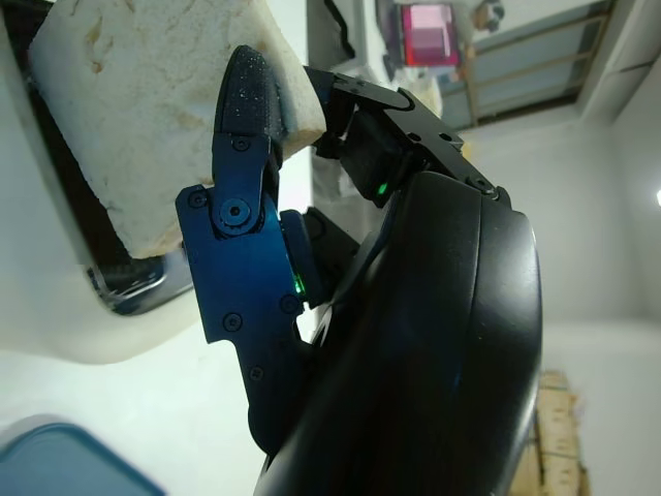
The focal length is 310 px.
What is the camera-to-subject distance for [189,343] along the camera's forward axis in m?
0.374

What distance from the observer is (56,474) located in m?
0.248

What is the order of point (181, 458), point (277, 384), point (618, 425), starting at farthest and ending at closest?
point (618, 425) > point (181, 458) > point (277, 384)

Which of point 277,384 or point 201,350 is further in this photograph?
point 201,350

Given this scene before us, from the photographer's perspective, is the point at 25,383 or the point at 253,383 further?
the point at 25,383

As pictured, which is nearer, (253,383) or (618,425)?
(253,383)

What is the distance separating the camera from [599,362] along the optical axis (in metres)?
2.829

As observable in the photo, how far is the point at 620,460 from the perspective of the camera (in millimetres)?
2423

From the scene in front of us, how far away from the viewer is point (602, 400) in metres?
2.662

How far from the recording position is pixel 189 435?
36.1 centimetres

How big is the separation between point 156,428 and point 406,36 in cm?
143.3

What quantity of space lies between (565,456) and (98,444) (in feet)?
11.708

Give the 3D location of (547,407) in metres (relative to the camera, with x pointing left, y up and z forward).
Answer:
(-2.035, -1.465, 2.710)

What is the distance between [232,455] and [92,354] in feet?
0.780

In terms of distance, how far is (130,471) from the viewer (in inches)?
11.76

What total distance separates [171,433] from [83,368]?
5.06 inches

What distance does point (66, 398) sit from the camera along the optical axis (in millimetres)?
264

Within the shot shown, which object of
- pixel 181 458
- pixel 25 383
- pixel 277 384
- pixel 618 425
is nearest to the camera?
pixel 277 384

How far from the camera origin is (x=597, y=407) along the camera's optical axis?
2.655m

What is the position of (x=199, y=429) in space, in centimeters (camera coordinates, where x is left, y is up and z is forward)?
(14.4, -22.6, 37.4)

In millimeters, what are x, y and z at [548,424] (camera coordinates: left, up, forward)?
(-2014, -1588, 2663)

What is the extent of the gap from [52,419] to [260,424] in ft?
0.986

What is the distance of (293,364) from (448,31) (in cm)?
149.4
